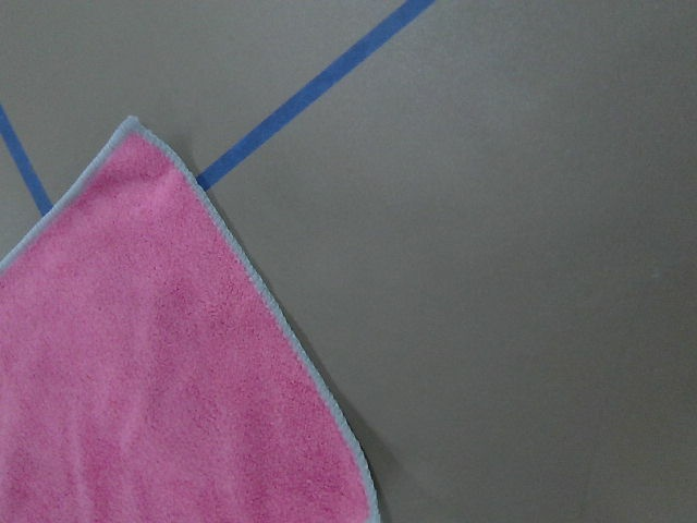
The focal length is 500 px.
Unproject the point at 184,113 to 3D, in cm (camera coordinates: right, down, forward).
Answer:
(-9.4, -8.3, 28.7)

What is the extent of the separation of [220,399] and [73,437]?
9.9cm

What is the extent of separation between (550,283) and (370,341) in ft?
0.28

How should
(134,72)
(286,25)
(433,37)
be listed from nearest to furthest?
(433,37) < (286,25) < (134,72)

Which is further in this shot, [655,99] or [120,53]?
[120,53]

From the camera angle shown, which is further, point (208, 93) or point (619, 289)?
point (208, 93)

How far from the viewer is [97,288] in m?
0.29

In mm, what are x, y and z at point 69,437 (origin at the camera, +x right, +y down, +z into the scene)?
(-160, 102, 287)

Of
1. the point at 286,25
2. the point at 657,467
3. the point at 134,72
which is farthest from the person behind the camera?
the point at 134,72

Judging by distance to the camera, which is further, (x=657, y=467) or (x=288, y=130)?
(x=288, y=130)

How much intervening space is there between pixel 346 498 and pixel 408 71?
0.686ft

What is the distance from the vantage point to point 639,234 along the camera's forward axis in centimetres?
21.2

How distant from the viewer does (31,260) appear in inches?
12.32

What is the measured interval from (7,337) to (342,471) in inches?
8.94

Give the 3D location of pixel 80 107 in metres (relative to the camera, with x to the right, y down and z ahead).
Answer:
(-0.167, -0.095, 0.312)

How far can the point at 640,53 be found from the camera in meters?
0.22

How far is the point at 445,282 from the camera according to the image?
0.772ft

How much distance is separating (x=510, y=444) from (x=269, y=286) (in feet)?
0.45

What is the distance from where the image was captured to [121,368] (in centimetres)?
28.0

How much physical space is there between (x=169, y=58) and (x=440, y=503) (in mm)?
279

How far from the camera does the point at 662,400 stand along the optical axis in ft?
0.67

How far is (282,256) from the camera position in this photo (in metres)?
0.26

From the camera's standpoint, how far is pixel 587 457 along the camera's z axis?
0.21m
